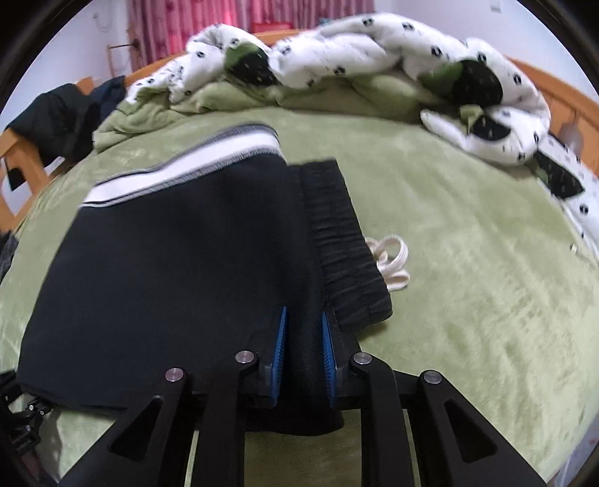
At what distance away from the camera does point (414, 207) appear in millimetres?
228

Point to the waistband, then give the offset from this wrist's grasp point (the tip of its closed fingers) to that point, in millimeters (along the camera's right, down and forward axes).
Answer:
[344, 240], offset (24, -45, 9)

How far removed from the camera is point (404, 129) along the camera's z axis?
1.338ft

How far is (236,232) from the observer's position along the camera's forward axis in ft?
0.466

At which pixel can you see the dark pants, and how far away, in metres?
(169, 262), 0.140 metres

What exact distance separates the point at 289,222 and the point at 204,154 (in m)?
0.117

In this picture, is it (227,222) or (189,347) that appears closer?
(189,347)

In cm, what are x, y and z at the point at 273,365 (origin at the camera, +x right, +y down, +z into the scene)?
(-1.0, 3.6, 6.9)

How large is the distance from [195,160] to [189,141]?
298 mm

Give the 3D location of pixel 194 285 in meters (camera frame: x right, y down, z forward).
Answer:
(-0.068, 0.019, 0.131)

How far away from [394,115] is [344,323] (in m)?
0.529

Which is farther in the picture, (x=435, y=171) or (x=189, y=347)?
(x=435, y=171)

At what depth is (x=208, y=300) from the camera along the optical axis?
4.94 inches

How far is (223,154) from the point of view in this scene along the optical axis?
0.175 meters

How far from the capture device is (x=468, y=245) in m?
0.188

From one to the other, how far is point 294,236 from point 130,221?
15.6 cm

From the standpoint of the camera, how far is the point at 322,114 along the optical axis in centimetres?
46.2

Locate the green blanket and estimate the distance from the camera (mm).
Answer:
(468, 262), 175 mm

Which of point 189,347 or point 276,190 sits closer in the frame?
point 189,347

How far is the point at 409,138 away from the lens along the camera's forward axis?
37.3 cm

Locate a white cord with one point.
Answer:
(389, 259)
